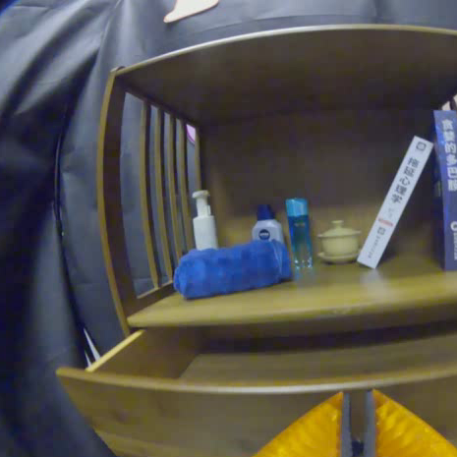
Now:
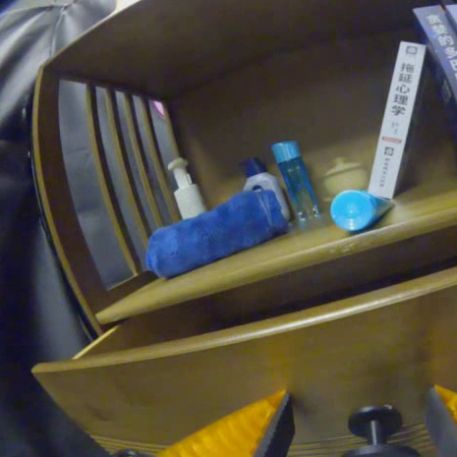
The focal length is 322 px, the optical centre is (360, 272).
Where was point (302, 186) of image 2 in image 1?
[303, 239]
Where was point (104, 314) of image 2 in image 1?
[134, 318]
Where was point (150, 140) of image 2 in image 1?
[183, 162]
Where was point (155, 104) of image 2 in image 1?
[191, 130]
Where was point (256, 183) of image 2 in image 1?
[264, 227]
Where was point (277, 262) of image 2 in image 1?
[292, 311]
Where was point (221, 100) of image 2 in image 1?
[250, 142]
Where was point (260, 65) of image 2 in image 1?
[292, 118]
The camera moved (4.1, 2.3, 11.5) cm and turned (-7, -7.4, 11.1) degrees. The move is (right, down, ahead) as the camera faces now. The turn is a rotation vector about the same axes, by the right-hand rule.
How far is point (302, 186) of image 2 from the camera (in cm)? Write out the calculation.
Match in image 1: (303, 239)
Lens distortion: too large to triangulate
Estimated depth ≈ 48.4 cm
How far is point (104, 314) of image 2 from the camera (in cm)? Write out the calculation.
Match in image 1: (134, 318)
Lens distortion: too large to triangulate
Estimated depth ≈ 24.9 cm
